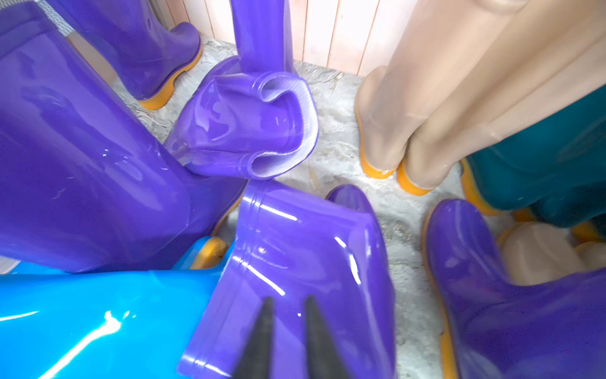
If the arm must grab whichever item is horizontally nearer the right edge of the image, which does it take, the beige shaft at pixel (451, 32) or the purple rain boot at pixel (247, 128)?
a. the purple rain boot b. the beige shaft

b. the beige shaft

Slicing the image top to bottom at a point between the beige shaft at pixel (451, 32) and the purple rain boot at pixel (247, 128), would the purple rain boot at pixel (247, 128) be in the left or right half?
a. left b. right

a. left

